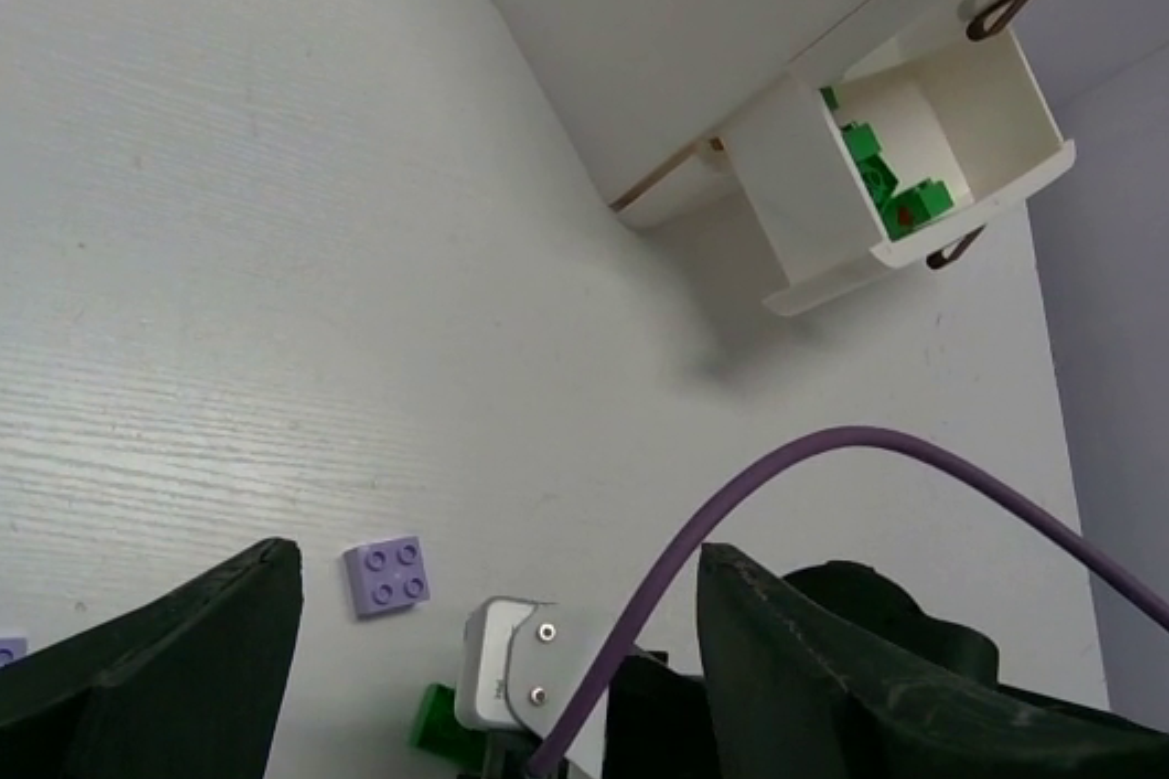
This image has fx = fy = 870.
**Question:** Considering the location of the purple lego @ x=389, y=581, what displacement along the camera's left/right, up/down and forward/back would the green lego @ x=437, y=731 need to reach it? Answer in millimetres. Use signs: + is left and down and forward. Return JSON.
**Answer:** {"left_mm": 23, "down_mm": -71, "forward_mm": -1}

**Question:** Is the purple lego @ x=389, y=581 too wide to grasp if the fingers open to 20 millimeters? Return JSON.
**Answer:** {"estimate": true}

